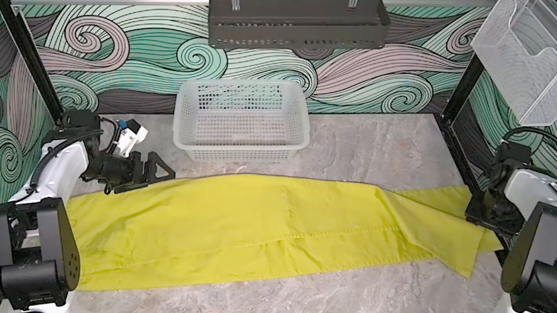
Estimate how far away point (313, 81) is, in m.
1.20
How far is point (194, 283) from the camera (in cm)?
90.3
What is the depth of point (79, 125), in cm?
78.2
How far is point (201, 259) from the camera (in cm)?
93.9
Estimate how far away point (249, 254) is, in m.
0.94
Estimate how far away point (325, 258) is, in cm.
94.3
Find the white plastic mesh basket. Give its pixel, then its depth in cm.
(218, 121), 121.4 cm
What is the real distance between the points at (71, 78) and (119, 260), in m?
0.56
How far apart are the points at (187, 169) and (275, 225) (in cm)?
28.6
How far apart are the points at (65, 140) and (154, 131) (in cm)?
55.6
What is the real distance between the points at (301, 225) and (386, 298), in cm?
24.1
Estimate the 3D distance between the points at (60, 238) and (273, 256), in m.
0.55
